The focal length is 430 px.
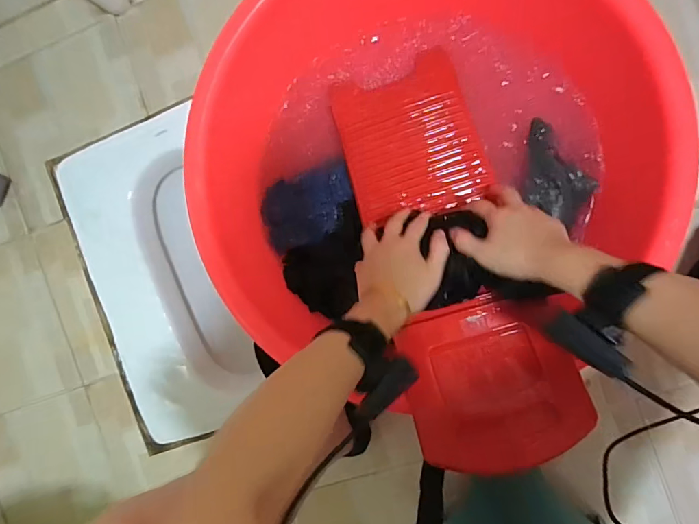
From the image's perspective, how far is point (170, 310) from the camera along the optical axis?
780 millimetres

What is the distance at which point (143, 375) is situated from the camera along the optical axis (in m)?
0.781

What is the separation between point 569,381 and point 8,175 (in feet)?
3.181

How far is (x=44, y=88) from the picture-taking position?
80.0 centimetres

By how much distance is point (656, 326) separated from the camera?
31.9 centimetres

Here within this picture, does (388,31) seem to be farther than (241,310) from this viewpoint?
Yes

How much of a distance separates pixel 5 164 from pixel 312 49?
61.1 centimetres

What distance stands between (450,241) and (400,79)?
0.320m

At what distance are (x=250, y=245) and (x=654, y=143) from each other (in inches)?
20.42

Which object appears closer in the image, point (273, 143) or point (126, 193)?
point (273, 143)

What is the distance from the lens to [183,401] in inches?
30.27

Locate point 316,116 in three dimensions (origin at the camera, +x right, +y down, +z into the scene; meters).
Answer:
(-0.052, -0.226, 0.673)

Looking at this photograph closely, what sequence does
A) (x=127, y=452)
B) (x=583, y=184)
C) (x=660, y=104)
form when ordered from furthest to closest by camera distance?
1. (x=127, y=452)
2. (x=583, y=184)
3. (x=660, y=104)

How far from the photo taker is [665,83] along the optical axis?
47.7 cm

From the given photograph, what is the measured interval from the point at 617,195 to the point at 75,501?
103.7cm

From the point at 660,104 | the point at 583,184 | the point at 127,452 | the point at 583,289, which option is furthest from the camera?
the point at 127,452

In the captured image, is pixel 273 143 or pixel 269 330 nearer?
pixel 269 330

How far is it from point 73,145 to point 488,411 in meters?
0.818

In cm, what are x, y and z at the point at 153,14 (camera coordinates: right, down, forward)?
(-33.9, -42.9, 75.0)

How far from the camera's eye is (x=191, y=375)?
769 millimetres

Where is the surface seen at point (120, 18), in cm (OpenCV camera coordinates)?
(-40.5, -43.0, 76.3)

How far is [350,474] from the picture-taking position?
2.359ft

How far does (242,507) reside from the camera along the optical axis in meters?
0.264
